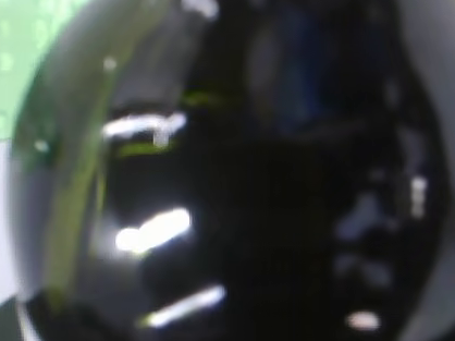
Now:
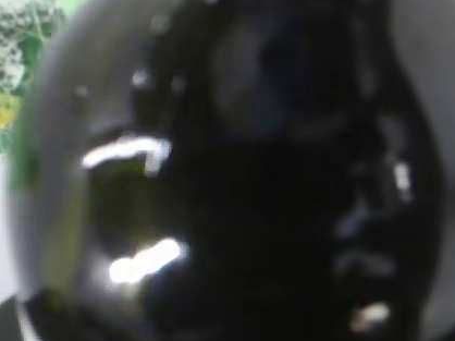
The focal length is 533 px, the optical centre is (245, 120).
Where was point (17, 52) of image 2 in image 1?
out of view
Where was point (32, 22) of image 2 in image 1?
out of view
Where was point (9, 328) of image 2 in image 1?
on the gripper
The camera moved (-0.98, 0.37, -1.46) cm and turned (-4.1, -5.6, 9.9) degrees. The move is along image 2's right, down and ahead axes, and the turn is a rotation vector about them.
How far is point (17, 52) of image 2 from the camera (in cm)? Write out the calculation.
In image 1: out of view, so can't triangulate
Depth by eye ≈ 14.6 cm
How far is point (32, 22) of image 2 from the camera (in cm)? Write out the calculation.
In image 1: out of view, so can't triangulate
Depth by eye ≈ 15.0 cm
